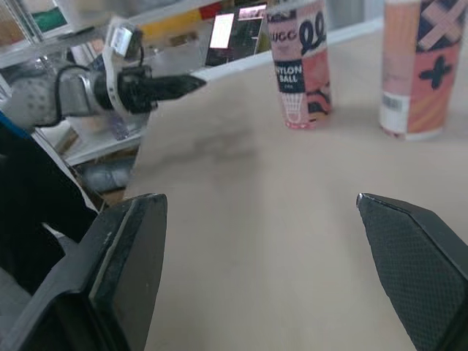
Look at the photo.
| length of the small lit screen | 12 centimetres |
